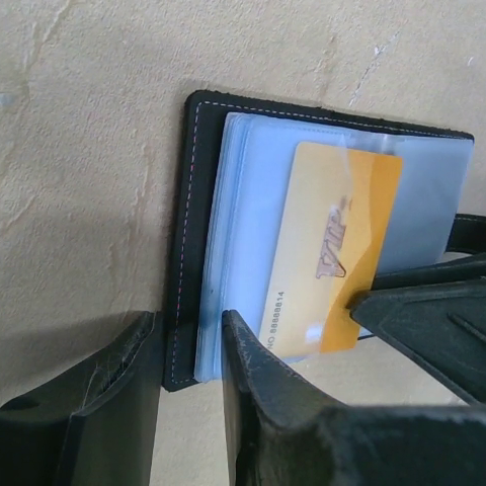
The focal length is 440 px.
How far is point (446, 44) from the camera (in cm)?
18.6
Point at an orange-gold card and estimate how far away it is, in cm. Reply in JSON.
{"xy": [342, 184], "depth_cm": 16.3}
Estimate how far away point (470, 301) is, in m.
0.166
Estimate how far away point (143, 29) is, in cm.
12.1
